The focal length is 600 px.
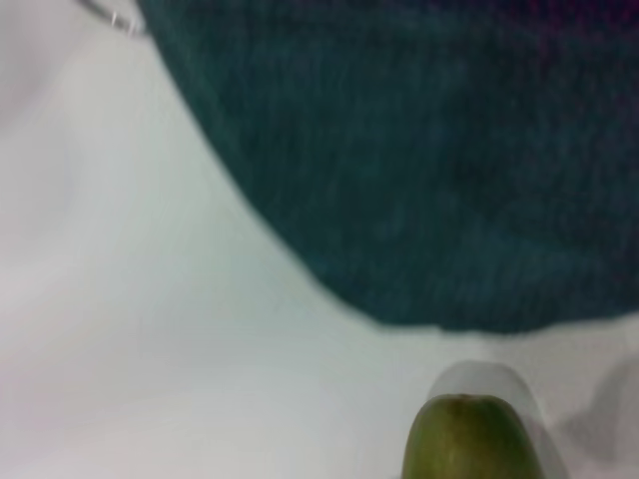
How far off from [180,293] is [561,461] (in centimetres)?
13.8

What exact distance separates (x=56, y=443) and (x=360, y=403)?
0.107 meters

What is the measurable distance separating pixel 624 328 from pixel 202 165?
152 millimetres

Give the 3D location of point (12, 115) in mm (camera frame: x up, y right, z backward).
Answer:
(47, -115, -224)

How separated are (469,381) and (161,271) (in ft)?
0.367

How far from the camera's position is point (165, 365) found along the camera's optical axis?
21.0 centimetres

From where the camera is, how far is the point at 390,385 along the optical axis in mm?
203

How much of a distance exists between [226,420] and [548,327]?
0.112 metres

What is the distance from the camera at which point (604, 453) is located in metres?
0.194

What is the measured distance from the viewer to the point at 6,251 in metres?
0.219

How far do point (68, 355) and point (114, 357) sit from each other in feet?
0.054

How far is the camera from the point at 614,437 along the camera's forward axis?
0.194 meters

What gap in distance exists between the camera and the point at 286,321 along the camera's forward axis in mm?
208

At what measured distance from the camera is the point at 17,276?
0.218m

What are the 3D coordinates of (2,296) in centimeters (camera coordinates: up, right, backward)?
(-2.0, -11.6, -21.8)

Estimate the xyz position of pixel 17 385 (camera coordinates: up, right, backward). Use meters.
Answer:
(-0.051, -0.109, -0.215)

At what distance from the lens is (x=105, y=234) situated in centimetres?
21.7

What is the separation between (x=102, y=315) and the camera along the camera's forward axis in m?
0.214
